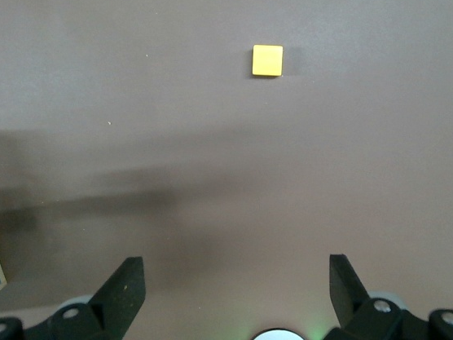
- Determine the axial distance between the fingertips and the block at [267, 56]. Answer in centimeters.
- 40.0 centimeters
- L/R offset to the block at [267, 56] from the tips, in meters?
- 0.031 meters right
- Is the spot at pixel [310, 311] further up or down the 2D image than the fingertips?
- down
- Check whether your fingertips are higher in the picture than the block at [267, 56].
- no
